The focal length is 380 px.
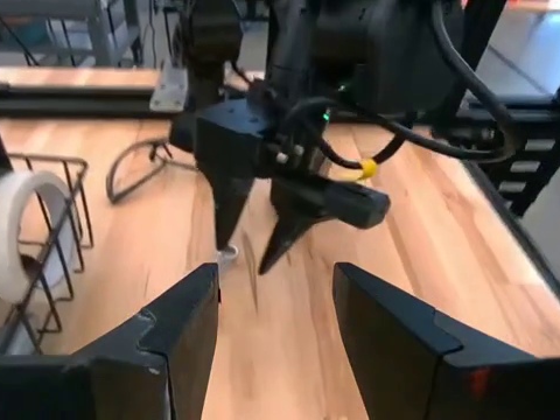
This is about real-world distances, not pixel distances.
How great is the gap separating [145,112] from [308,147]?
376 millimetres

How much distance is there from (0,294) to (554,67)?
3.373m

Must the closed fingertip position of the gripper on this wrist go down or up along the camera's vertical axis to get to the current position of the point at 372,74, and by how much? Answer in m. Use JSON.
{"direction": "up", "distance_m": 0.093}

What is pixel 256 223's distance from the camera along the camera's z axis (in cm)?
42.4

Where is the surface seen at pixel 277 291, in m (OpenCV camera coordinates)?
(-0.004, 0.078, 0.362)

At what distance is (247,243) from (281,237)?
0.368 ft

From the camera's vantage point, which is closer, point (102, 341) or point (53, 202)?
point (102, 341)

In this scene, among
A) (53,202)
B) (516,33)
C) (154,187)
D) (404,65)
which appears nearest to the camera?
(404,65)

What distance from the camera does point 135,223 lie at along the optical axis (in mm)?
406

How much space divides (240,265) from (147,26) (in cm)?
260.9

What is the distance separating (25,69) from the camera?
650 mm

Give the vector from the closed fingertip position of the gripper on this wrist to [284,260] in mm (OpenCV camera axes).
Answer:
(3, 32, 280)

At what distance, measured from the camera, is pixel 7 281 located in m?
0.243

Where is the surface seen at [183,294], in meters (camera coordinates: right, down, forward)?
(-0.020, 0.018, 0.078)

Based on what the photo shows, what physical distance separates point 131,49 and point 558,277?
2429 mm

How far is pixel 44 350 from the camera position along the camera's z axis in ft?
0.961

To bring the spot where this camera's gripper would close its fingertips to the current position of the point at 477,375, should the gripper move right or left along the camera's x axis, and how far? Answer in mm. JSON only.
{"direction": "right", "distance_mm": 26}

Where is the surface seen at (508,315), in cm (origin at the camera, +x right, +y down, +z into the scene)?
(21.2, 9.9, 36.8)

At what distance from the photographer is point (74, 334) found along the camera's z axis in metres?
0.306

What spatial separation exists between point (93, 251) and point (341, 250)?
0.258m

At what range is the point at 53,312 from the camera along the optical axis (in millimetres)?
292

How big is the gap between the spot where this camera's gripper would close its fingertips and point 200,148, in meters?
0.161

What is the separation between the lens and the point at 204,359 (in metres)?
0.080

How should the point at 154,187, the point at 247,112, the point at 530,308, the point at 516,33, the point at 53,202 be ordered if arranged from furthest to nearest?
the point at 516,33 → the point at 154,187 → the point at 530,308 → the point at 53,202 → the point at 247,112

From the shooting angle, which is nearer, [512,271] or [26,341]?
[26,341]

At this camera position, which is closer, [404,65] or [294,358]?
[404,65]

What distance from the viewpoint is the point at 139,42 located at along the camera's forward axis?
7.691 feet
